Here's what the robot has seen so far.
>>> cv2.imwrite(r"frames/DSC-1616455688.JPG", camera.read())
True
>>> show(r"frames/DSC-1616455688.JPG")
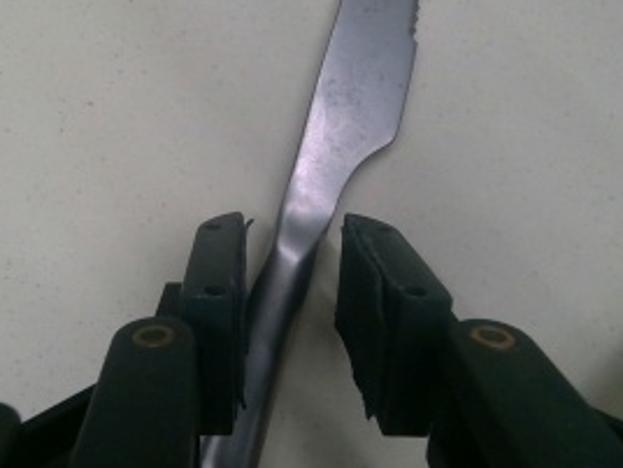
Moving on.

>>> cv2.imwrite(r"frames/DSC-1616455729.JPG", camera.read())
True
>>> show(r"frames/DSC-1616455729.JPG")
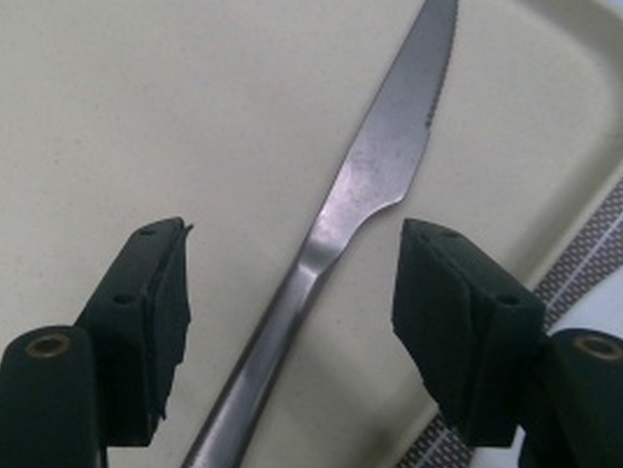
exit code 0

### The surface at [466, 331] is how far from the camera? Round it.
8 cm

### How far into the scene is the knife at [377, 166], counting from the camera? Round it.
16 cm

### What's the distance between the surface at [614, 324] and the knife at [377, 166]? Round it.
7 cm

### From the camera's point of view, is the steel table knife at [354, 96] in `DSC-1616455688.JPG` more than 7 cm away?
yes

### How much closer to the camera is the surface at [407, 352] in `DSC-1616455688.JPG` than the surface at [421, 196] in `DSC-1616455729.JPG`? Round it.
8 cm

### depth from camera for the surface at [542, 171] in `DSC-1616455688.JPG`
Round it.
12 cm

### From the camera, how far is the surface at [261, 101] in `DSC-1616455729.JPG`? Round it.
16 cm

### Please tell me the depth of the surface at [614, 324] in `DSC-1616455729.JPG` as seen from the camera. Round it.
12 cm

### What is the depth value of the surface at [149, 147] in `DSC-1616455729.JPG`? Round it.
15 cm

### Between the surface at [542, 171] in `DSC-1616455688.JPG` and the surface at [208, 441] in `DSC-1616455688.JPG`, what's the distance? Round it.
9 cm

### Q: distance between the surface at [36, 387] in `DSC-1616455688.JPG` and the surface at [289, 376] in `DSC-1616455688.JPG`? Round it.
5 cm

